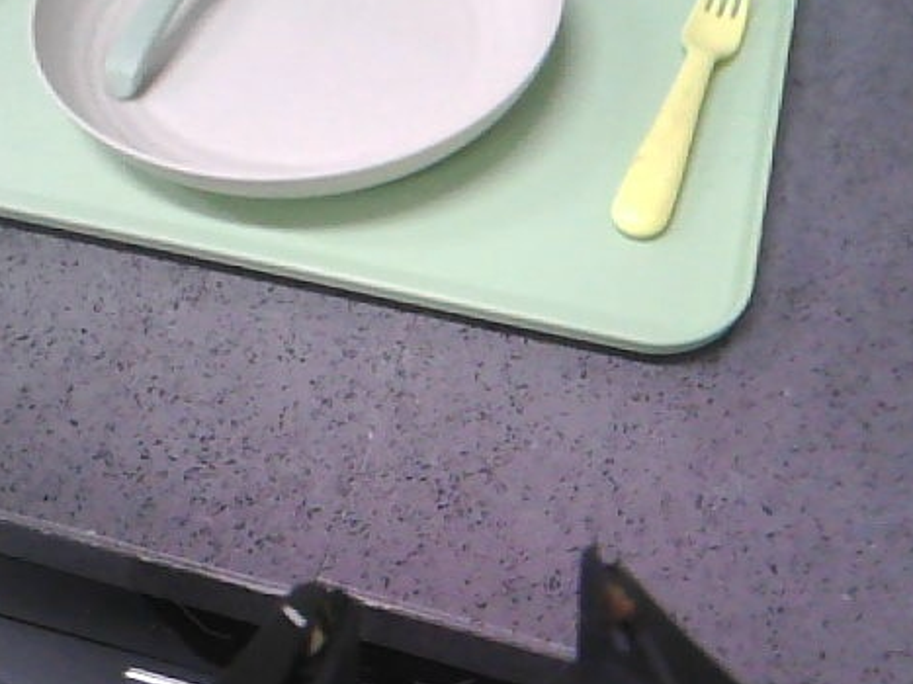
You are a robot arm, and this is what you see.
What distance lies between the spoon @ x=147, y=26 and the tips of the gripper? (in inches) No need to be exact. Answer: Something like 15 in.
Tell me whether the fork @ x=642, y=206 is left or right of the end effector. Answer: Going by the photo, right.
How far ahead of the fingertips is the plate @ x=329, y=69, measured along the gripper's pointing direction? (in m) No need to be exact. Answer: 0.35 m along the approach axis.
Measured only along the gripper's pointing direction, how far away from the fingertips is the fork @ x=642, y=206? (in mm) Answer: Around 273 mm to go.
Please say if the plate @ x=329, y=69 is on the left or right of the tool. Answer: I'd say left.
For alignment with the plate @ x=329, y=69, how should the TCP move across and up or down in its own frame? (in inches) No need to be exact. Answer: Go 2 in left and 2 in up.
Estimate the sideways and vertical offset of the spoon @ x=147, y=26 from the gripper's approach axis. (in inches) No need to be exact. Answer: Move 5 in left and 3 in up.
